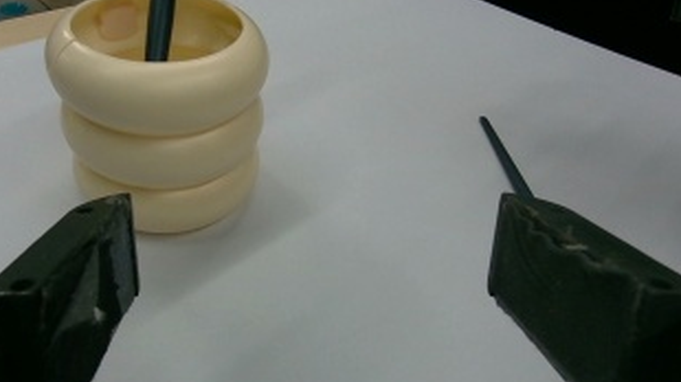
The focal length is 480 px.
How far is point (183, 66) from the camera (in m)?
0.194
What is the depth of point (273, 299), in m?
0.232
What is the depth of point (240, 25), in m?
0.232
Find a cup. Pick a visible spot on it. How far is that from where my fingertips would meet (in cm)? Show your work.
Where the fingertips would meet: at (317, 219), depth ≈ 11.4 cm
Cup: at (161, 119), depth ≈ 20.0 cm
Forward = object depth − fingertip depth = 20.0 − 11.4 = 8.6 cm
Right of the fingertips ≈ -5.8 cm
Down from the fingertips ≈ -3.6 cm
Total distance = √(forward² + right² + down²) = √(8.6² + (-5.8)² + (-3.6)²) = 11.0 cm
